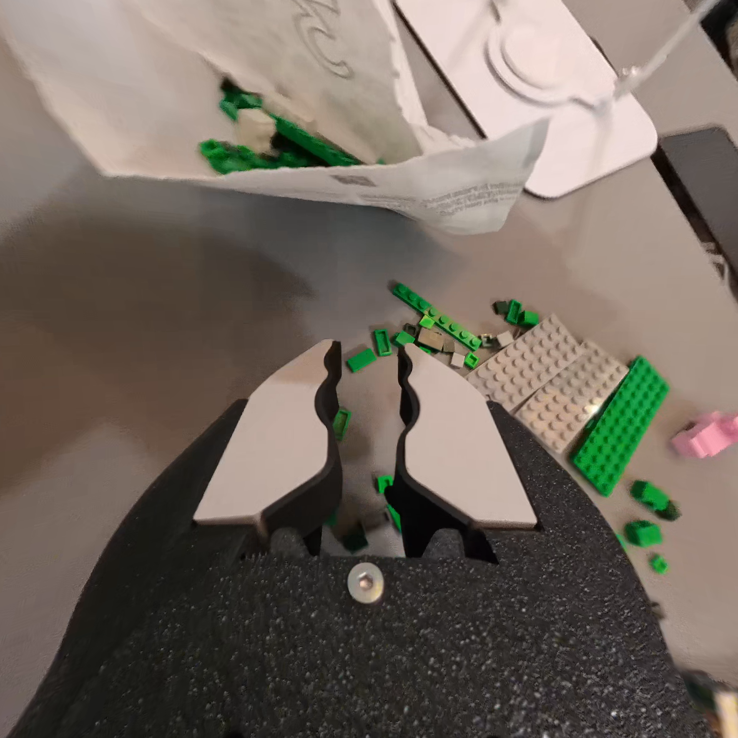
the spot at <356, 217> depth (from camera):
202 millimetres
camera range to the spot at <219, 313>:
172 millimetres
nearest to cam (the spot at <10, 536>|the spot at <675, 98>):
the spot at <10, 536>
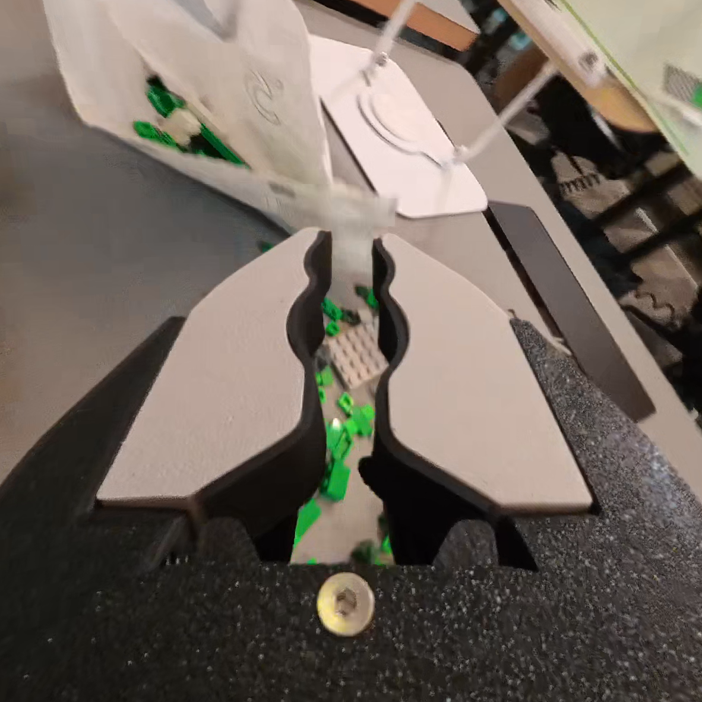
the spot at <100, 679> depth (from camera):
50 millimetres
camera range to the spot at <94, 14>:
174 millimetres
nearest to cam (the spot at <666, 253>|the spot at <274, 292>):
the spot at <274, 292>
